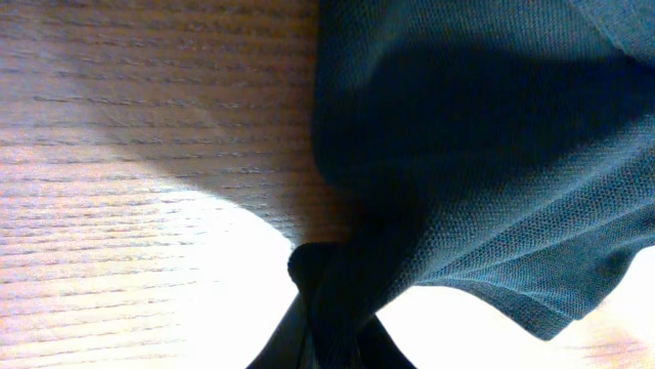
distance camera to pixel (436, 120) (centimetres) = 8.7
pixel (526, 243) distance from lens (centimetres) = 10.8
depth to pixel (621, 166) (centimetres) = 10.2
